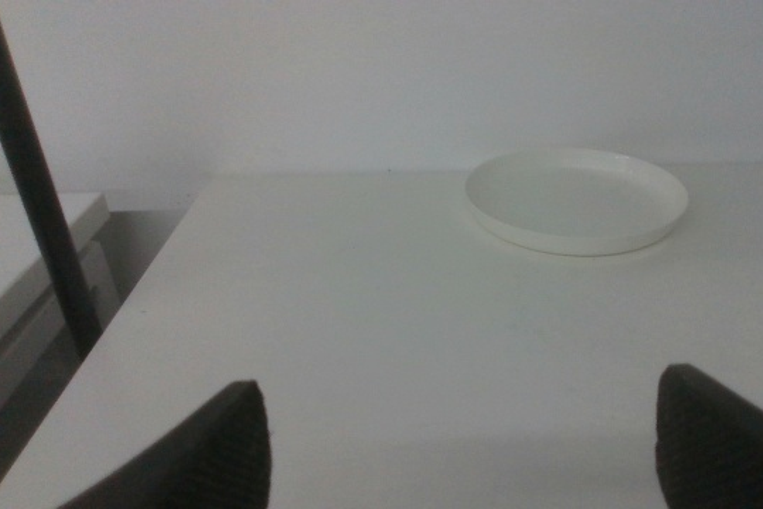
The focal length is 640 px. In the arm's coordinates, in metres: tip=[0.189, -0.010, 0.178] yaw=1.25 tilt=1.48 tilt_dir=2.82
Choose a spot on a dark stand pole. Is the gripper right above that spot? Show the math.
Dark stand pole: at (38, 184)
Spot straight below the gripper: below the image
Error right in the image ≈ -0.256 m
Error up in the image ≈ 0.288 m
Image right, in the arm's axes = (cos(yaw), sin(yaw)) = (cos(1.25), sin(1.25)) = (0.315, 0.949)
Image up, in the arm's axes = (-sin(yaw), cos(yaw)) = (-0.949, 0.315)
Move = error right × image right + error up × image up = -0.256 × (0.315, 0.949) + 0.288 × (-0.949, 0.315) = (-0.354, -0.152) m
Target = tip + move = (0.189, -0.010) + (-0.354, -0.152) = (-0.165, -0.162) m
Distance to move = √((-0.354)² + (-0.152)²) = 0.385 m
Lined up (within 0.02 m)? 0.385 ≥ 0.02, so no
